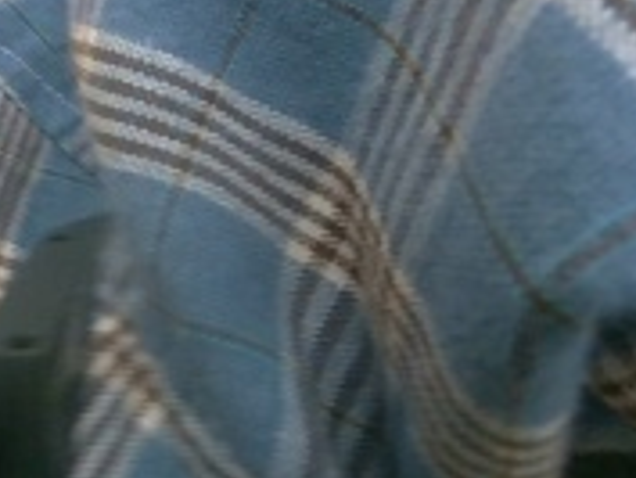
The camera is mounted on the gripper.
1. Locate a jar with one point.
No jar in this image.
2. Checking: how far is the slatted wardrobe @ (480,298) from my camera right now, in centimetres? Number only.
Can't see any slatted wardrobe.
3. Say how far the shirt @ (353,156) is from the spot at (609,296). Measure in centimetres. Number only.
2.2
